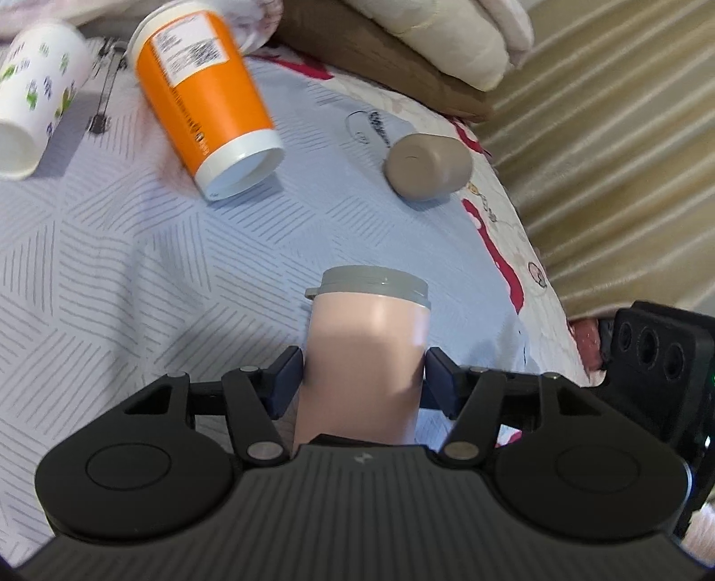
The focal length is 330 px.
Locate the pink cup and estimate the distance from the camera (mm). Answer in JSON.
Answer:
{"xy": [366, 362], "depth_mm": 131}

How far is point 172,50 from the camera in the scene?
140mm

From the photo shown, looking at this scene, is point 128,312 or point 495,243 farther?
point 495,243

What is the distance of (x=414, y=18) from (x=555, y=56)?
0.885m

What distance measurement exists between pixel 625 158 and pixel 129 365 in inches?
46.28

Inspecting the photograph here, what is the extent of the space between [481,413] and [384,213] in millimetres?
272

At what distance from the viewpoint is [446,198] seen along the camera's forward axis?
1.467 feet

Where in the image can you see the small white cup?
(34, 98)

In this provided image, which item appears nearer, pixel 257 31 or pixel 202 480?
pixel 202 480

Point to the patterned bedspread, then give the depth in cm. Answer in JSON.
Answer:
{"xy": [133, 268], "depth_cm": 14.4}

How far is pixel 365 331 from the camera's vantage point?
131 millimetres

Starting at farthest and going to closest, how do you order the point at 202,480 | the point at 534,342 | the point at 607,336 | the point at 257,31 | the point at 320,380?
the point at 607,336, the point at 534,342, the point at 257,31, the point at 320,380, the point at 202,480

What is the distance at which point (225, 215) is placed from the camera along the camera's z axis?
0.203 meters

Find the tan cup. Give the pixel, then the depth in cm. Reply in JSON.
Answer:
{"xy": [429, 167], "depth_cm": 31.7}

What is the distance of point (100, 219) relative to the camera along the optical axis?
0.466 feet

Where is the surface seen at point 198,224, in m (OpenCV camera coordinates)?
(-0.097, -0.039, 0.185)

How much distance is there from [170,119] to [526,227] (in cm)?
103.1

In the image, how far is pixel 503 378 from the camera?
9.1 centimetres

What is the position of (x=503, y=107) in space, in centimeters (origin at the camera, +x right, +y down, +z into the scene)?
(55.3, -69.0, 104.3)

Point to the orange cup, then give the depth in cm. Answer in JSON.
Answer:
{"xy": [205, 93], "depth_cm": 15.3}

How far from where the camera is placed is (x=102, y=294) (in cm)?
13.0

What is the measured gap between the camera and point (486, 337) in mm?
358
